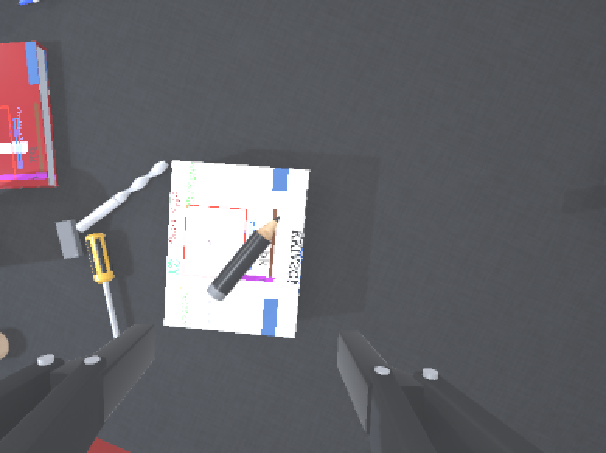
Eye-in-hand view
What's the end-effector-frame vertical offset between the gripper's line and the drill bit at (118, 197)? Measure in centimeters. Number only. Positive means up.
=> 7.3
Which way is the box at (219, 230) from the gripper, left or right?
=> left
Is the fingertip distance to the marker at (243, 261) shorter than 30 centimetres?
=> yes
